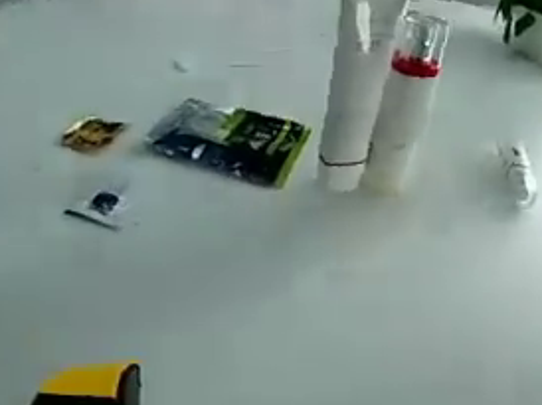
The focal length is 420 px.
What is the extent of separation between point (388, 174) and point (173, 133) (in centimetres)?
22.8

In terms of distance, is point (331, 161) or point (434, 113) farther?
point (434, 113)

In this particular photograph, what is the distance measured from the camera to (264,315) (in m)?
0.277

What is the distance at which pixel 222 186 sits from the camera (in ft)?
1.237

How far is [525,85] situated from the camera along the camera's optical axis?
69.9 cm

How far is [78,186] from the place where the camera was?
0.359 metres

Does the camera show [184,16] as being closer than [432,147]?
No

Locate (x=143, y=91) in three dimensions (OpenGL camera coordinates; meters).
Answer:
(-0.169, 0.137, -0.509)

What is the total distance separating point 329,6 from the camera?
37.97 inches

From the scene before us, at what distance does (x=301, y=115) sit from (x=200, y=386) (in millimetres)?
344

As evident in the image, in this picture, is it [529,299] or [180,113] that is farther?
[180,113]

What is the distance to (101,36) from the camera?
0.664m

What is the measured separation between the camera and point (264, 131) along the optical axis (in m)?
0.448

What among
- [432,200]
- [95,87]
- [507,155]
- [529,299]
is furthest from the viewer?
[95,87]

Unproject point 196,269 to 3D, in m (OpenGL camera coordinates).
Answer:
(-0.056, -0.049, -0.303)

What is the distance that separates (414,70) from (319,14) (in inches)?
25.69

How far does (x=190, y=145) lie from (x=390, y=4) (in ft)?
0.776

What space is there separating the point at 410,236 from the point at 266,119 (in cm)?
21.6

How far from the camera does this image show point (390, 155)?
0.367 meters

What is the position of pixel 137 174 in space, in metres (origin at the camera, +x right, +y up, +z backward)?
(-0.127, 0.024, -0.379)

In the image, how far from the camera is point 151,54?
60.6 centimetres

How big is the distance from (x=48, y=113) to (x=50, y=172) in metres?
0.126

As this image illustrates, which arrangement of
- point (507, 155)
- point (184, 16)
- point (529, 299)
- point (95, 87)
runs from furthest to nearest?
point (184, 16)
point (95, 87)
point (507, 155)
point (529, 299)
